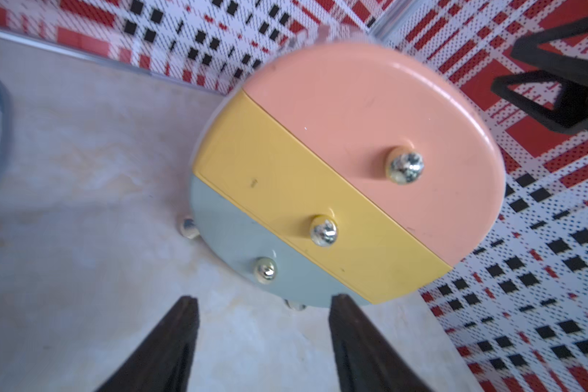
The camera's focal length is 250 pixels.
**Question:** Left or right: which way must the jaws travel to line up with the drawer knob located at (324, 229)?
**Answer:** Confirmed: right.

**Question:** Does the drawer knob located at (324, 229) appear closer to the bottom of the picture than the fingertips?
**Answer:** No.

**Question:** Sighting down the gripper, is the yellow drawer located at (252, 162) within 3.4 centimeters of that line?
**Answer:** yes

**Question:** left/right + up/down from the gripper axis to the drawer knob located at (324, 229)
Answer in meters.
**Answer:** The gripper should go 0.047 meters to the right and 0.032 meters down.

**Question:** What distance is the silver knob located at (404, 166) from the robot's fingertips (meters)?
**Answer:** 0.115 meters away.

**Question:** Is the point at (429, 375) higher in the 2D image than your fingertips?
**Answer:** No.

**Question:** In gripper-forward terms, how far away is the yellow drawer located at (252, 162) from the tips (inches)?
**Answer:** Roughly 3.9 inches.

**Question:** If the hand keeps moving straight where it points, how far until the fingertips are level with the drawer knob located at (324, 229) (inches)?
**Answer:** Looks like 3.3 inches.

